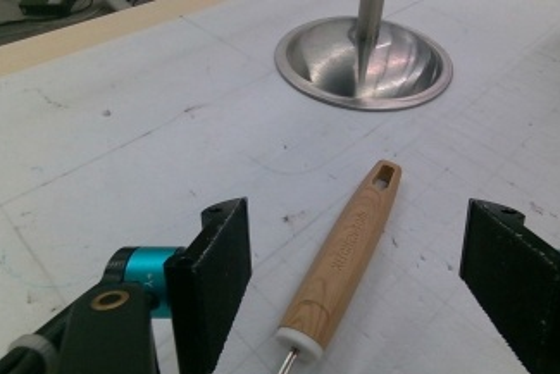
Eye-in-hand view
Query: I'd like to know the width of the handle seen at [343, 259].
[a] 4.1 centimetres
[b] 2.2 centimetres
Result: [b] 2.2 centimetres
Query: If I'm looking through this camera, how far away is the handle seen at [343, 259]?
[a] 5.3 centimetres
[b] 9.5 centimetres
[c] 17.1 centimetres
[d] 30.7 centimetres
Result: [c] 17.1 centimetres
